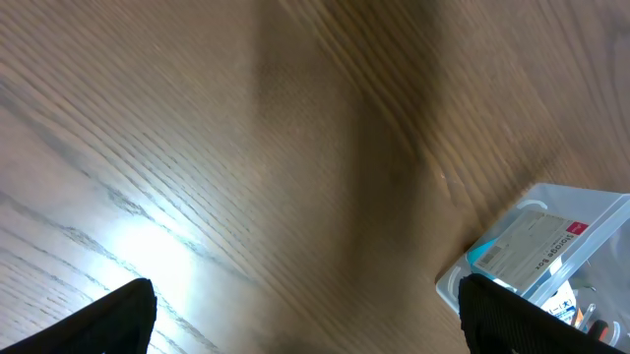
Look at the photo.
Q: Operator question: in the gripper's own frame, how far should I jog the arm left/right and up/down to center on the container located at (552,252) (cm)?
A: 19.5 centimetres to the right, 9.8 centimetres down
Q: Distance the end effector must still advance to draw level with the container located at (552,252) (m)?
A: 0.137 metres
